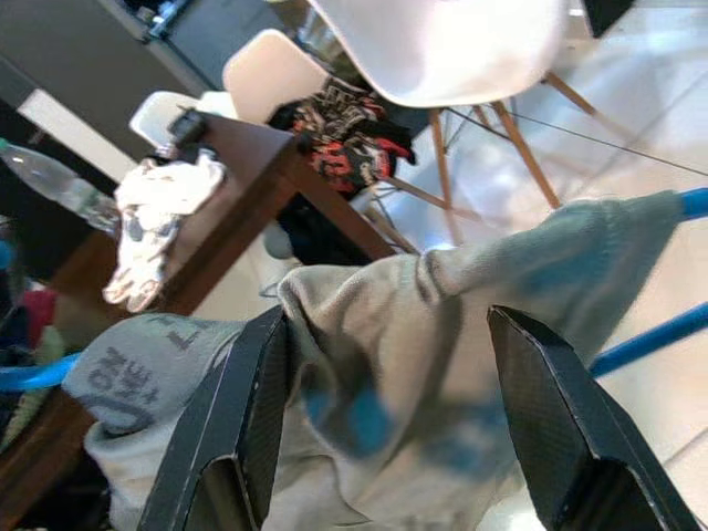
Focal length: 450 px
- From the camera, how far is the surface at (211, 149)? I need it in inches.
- About 33.8 in
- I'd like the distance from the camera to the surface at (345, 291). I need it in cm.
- About 10.7 cm
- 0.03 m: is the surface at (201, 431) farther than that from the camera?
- Yes
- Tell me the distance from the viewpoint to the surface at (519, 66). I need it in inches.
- About 35.6 in
